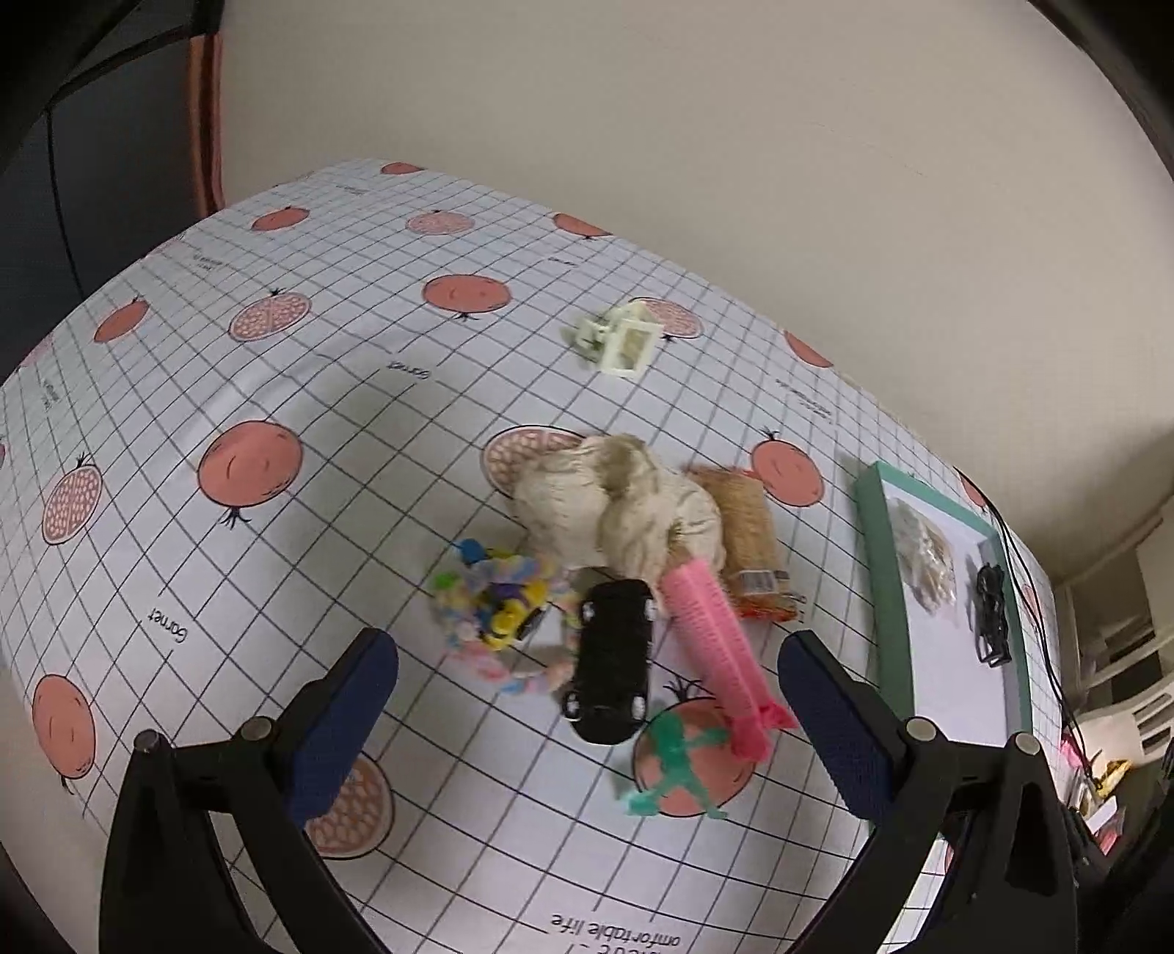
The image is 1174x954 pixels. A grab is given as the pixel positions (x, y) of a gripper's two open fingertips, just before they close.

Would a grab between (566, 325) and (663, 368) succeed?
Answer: Yes

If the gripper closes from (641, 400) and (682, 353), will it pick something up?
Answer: No

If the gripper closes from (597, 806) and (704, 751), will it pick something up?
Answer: Yes

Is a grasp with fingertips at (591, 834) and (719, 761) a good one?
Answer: Yes

